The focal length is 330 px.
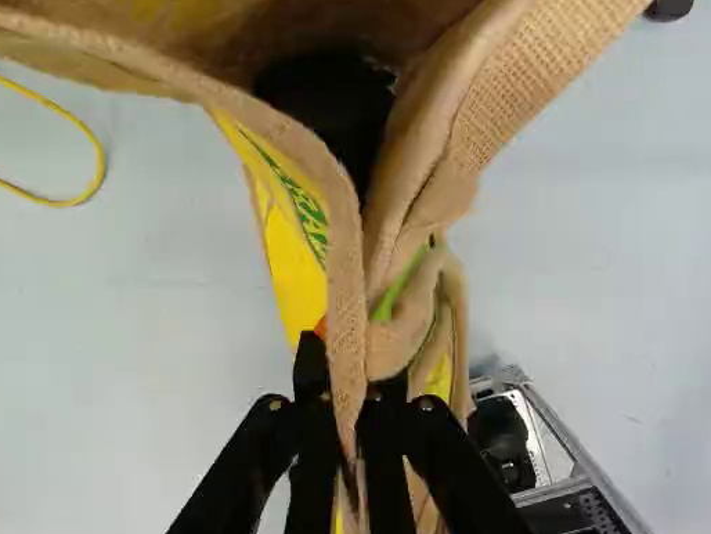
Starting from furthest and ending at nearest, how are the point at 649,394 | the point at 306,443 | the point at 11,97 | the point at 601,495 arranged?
the point at 649,394
the point at 11,97
the point at 601,495
the point at 306,443

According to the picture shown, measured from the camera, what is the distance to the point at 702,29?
0.54m

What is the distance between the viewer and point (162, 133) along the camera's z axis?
0.59m

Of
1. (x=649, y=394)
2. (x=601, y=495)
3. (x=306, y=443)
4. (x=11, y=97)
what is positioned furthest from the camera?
(x=649, y=394)

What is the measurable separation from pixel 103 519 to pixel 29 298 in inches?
24.12

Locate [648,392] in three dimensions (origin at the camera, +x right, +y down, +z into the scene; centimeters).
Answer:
(62.3, 26.7, 70.5)

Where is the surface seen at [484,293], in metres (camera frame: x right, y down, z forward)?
(0.256, 0.053, 0.665)

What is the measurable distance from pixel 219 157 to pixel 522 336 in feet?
2.27

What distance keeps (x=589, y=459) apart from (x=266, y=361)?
22.66 inches

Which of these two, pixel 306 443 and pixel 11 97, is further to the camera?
pixel 11 97

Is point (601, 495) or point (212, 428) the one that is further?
point (212, 428)

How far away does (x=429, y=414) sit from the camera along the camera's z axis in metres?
0.12

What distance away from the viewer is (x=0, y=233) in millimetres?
640

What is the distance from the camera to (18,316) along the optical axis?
2.254 ft

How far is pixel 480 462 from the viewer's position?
0.342 ft

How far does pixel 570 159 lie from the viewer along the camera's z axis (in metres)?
0.60

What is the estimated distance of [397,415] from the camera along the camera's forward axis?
0.12 meters

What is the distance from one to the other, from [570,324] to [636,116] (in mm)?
395

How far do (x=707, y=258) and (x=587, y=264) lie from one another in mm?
231

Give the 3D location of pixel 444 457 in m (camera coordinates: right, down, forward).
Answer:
(0.029, 0.061, 0.107)

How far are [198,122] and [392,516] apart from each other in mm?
665

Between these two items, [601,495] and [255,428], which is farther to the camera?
[601,495]

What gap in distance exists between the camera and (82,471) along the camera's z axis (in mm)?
787
